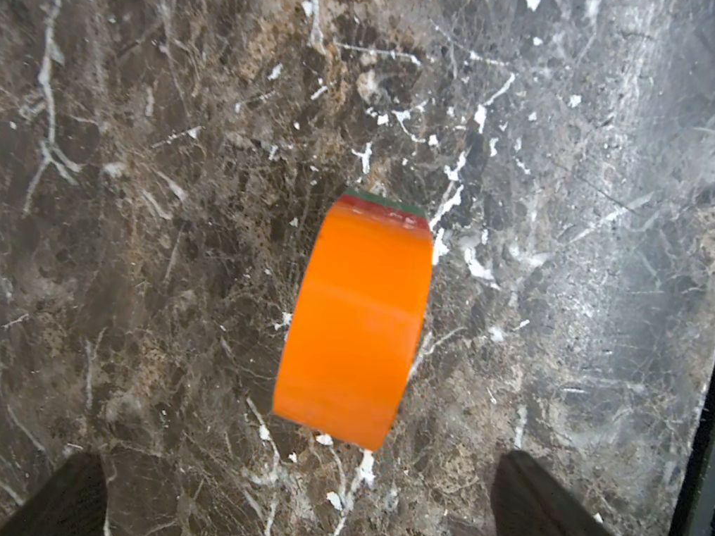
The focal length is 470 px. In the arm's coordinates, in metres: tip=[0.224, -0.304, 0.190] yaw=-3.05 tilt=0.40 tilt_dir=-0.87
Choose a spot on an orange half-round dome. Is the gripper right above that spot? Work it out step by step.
Orange half-round dome: pixel (350, 316)
Where the gripper would land: (324, 403)
Gap right in the image ~ 0.006 m
Gap up in the image ~ 0.023 m
Image right, in the arm's axes = (cos(yaw), sin(yaw)) = (cos(-3.05), sin(-3.05)) = (-0.996, -0.091)
Image up, in the arm's axes = (-sin(yaw), cos(yaw)) = (0.091, -0.996)
Move = gap right * image right + gap up * image up = 0.006 * (-0.996, -0.091) + 0.023 * (0.091, -0.996) = (-0.004, -0.023) m
Target = tip + move = (0.224, -0.304) + (-0.004, -0.023) = (0.220, -0.327) m
Length of the move = sqrt((-0.004)**2 + (-0.023)**2) = 0.023 m
Lined up (within 0.02 m)? 0.023 >= 0.02, so no
